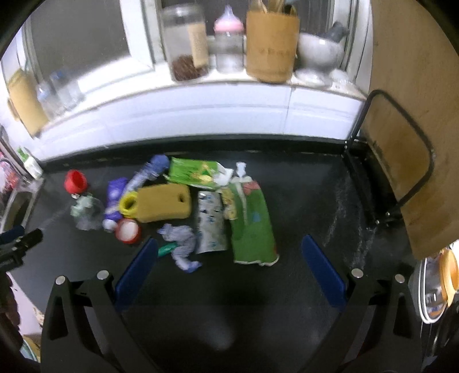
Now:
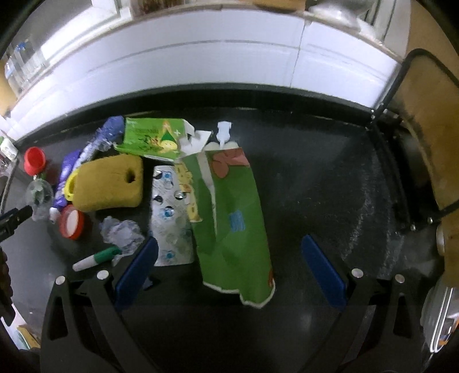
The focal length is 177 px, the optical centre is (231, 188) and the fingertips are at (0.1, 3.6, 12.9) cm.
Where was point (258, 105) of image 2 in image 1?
[261, 148]
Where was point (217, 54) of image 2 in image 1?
[234, 114]
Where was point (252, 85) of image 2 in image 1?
[257, 135]
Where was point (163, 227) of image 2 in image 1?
[209, 228]
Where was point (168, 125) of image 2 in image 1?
[206, 165]
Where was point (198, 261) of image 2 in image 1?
[230, 248]
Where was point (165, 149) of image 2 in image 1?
[204, 181]
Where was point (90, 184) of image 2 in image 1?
[152, 202]
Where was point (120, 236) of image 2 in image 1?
[181, 234]
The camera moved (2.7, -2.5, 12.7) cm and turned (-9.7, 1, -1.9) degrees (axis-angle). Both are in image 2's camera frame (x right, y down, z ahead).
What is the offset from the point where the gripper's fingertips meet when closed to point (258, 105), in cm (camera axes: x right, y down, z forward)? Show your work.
Match in image 1: (261, 148)
Lens distortion: too large to triangulate
Depth ≈ 26.6 cm
Right of the camera ≈ 4.4 cm
Down from the camera ≈ -13.6 cm
Offset = (right, down, depth) - fingertips = (4.4, -13.6, 26.6) - (0.1, 3.6, 12.9) = (4.3, -17.2, 13.7) cm
Would the fingertips close on that exact spot? no
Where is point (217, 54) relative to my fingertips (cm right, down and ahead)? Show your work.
Match in image 1: (234, 114)
Lens distortion: too large to triangulate
Depth ≈ 19.7 cm
Right of the camera ≈ -1.9 cm
Down from the camera ≈ -19.1 cm
Offset = (right, down, depth) - fingertips = (-1.9, -19.1, 19.7) - (0.1, 3.6, 12.9) = (-2.0, -22.7, 6.8) cm
Would the fingertips close on that exact spot? no
